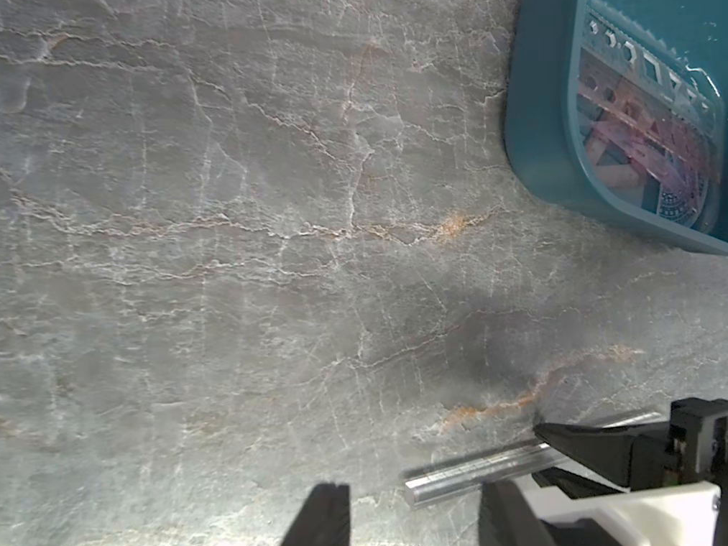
Question: Lateral offset direction of the teal storage box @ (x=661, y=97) relative to the TCP: left or right?
Answer: Right.

Question: wrist camera vertical offset from the tool axis to the teal storage box
Answer: Up: 1.0 cm.

Question: Question for the scene: gripper goes 20 cm ahead in its facing direction — is the teal storage box still beyond it? Write 1 for yes and 0 for no.
Answer: 1

